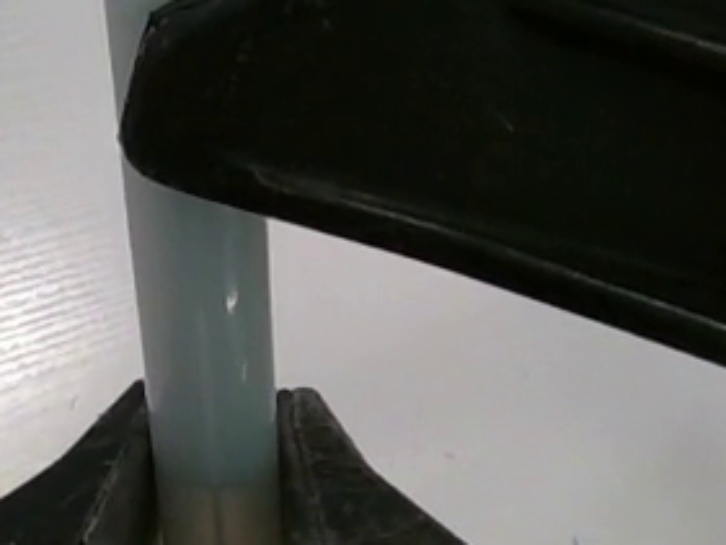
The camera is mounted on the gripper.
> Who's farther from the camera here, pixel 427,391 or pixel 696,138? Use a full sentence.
Checking pixel 427,391 against pixel 696,138, the farther from the camera turns out to be pixel 427,391.
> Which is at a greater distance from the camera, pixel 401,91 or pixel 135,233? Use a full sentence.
Of pixel 401,91 and pixel 135,233, the more distant from the viewpoint is pixel 135,233.
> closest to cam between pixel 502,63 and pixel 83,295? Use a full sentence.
Comparing pixel 502,63 with pixel 83,295, the nearer to the camera is pixel 502,63.
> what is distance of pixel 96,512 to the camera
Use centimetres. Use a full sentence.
The distance from the camera to pixel 96,512 is 9.4 centimetres.
